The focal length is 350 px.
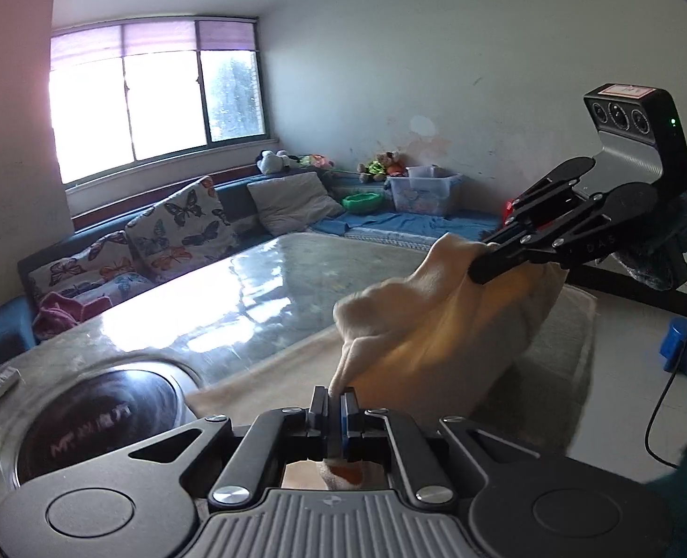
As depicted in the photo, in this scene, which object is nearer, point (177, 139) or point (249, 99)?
point (177, 139)

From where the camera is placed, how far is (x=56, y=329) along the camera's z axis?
1.03 metres

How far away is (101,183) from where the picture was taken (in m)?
2.01

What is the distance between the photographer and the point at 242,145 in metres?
2.86

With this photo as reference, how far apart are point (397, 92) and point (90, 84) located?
7.531ft

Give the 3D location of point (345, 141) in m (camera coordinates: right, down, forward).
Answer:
(0.024, -1.096, 2.617)

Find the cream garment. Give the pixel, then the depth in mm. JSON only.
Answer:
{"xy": [435, 328], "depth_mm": 205}

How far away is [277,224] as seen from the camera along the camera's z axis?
2.18m

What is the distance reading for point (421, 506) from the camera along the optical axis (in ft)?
0.19

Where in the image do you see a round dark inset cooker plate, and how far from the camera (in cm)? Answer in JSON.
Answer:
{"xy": [98, 422], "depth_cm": 27.6}

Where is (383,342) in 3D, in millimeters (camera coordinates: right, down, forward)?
(22, 34, 184)

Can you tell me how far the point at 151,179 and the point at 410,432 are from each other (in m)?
2.80

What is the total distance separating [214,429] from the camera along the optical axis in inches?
3.26

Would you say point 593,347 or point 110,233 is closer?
point 593,347

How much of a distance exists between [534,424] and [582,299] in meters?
0.27

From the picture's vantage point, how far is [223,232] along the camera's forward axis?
1.96m

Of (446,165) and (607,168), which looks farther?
(446,165)

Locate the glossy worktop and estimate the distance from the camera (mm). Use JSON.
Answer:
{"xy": [257, 300], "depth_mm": 507}

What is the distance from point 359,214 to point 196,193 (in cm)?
103.2

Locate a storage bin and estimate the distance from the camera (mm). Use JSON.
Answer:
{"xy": [423, 194], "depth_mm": 2075}

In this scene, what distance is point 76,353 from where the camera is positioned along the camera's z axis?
40.5cm
